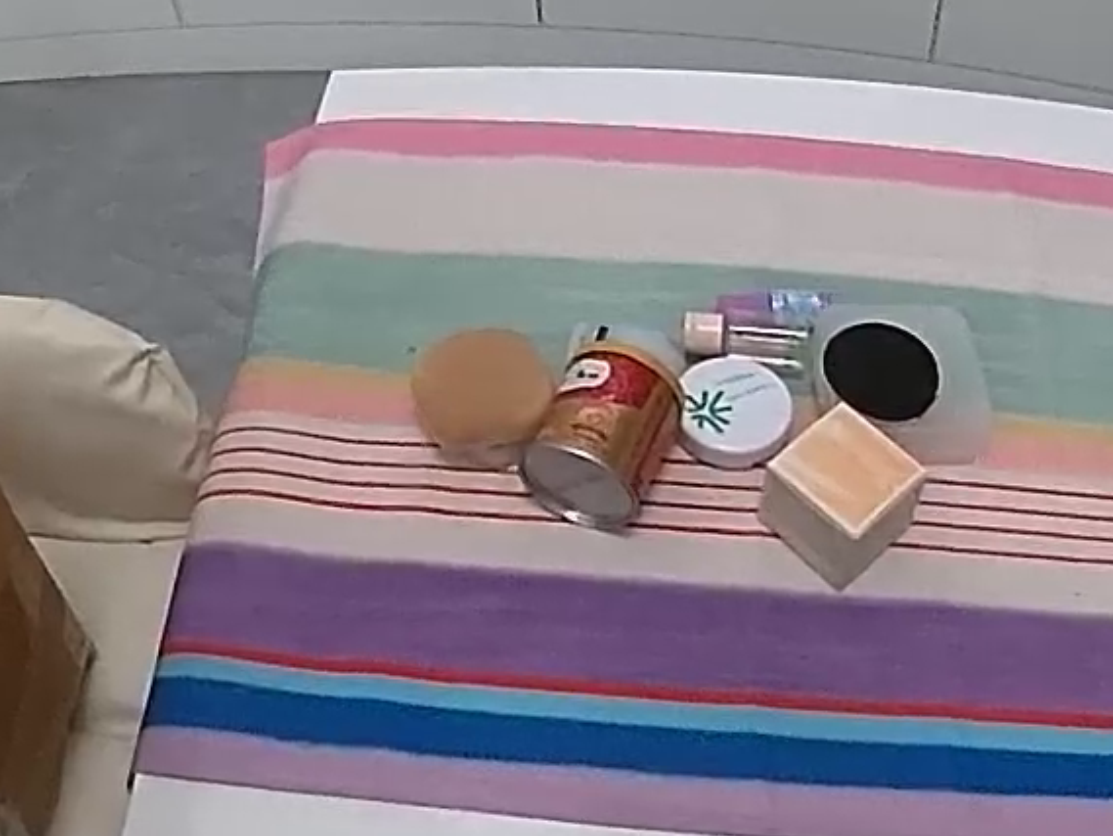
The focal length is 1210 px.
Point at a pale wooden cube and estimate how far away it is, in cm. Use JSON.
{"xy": [844, 496], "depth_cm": 47.9}
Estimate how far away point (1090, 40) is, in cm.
115.1
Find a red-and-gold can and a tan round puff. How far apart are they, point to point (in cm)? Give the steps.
Red-and-gold can: pixel (599, 447), depth ≈ 49.7 cm
Tan round puff: pixel (482, 388), depth ≈ 54.4 cm
Difference in the image plane ≈ 5.6 cm
Depth difference = 54.4 - 49.7 = 4.7 cm
Distance = √(difference in the image plane² + depth difference²) = √(5.6² + 4.7²) = 7.3 cm
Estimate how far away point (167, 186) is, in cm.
139.5
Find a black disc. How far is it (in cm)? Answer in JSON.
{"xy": [883, 365], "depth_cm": 52.2}
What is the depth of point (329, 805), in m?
0.482
